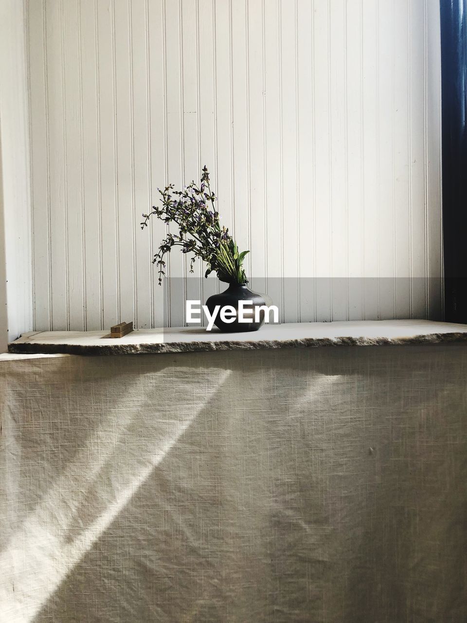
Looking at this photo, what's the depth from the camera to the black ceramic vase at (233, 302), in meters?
1.049 m

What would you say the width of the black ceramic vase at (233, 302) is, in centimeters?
11.3 cm

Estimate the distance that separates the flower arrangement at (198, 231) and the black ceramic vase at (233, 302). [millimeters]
153 mm

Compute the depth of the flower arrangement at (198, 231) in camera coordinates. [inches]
41.7 in

